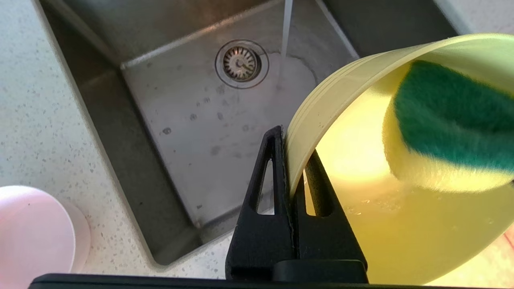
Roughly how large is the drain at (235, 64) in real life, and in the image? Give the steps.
Physical size ≈ 11.6 cm
Opposite edges: (215, 64), (268, 64)
Apparent size = 268 - 215 = 53 px
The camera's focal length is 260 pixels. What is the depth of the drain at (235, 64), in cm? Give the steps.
Distance = focal length · physical size / apparent size = 260 · 11.6 / 53 = 56.9 cm
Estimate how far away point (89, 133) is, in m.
0.301
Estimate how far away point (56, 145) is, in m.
0.295
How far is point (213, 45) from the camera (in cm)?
57.2
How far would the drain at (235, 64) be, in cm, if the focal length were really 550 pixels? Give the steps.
Distance = focal length · physical size / apparent size = 550 · 11.6 / 53 = 120.4 cm
